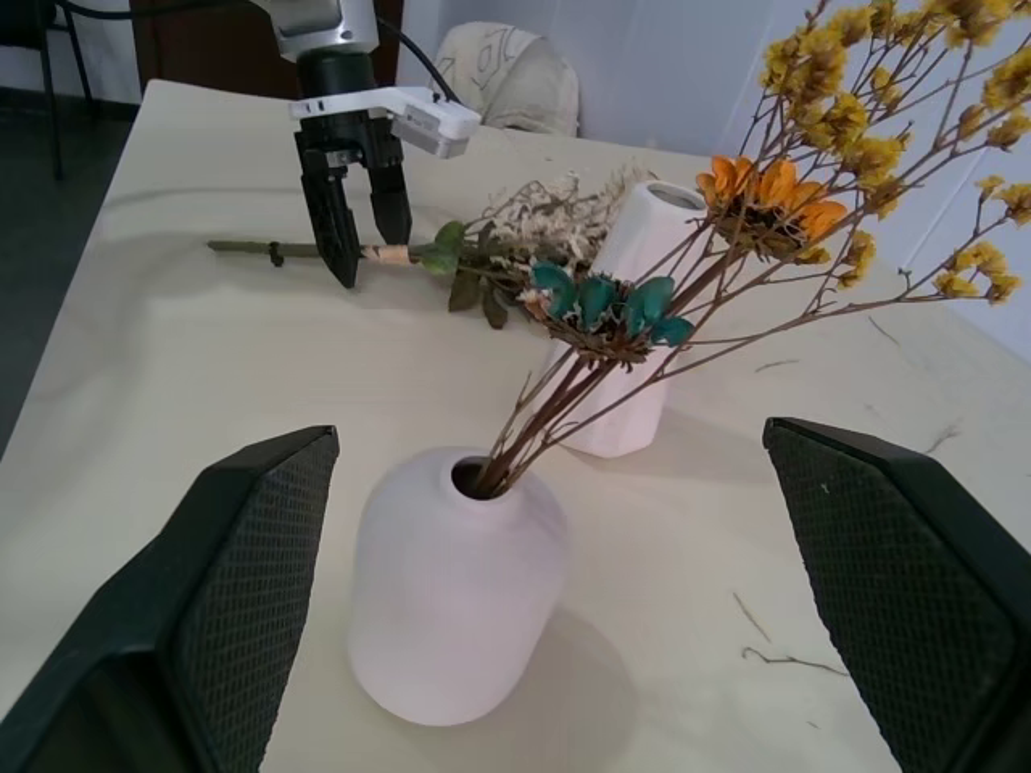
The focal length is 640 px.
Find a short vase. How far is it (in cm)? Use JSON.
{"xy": [458, 606], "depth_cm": 19.7}
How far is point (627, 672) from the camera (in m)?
0.27
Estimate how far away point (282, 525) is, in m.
0.08
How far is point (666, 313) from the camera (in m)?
0.16
